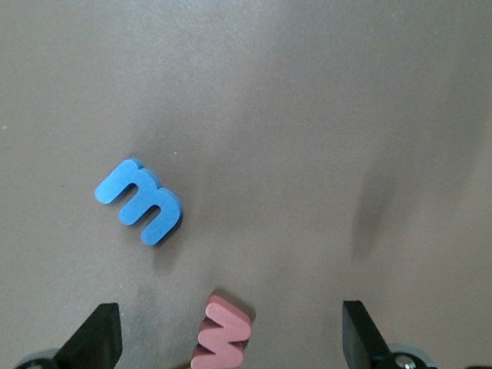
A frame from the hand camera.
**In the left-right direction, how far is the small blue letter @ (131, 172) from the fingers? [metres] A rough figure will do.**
0.04 m to the left, roughly.

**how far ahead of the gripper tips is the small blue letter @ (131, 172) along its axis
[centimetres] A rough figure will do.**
Close to 1 cm.

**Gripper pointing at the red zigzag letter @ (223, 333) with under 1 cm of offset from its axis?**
no

